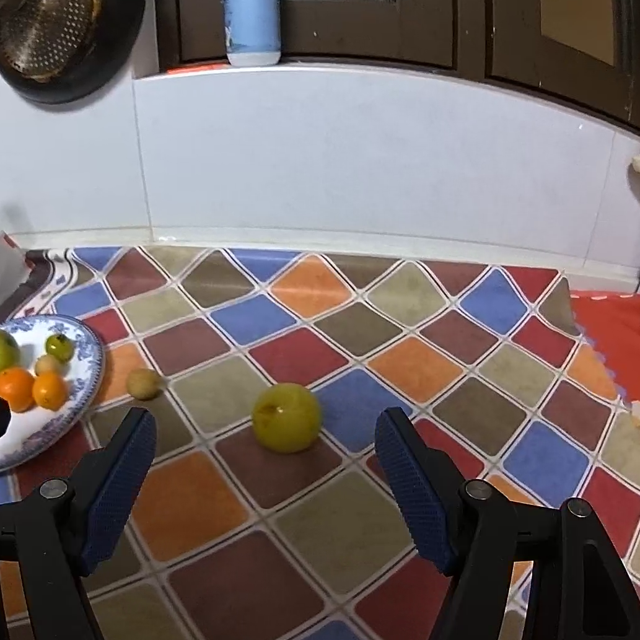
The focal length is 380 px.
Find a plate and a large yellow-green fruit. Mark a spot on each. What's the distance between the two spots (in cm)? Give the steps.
Plate: at (31, 430), depth ~ 26.1 cm
Large yellow-green fruit: at (285, 414), depth ~ 23.9 cm
Difference in the image plane ~ 20.9 cm
Depth difference = 26.1 - 23.9 = 2.2 cm
Straight-line distance = sqrt(difference in the image plane**2 + depth difference**2) = sqrt(20.9**2 + 2.2**2) = 21.0 cm
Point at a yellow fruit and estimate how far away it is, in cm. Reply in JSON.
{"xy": [48, 386], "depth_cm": 27.8}
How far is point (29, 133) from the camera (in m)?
0.399
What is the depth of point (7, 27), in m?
0.275
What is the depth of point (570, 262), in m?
0.392
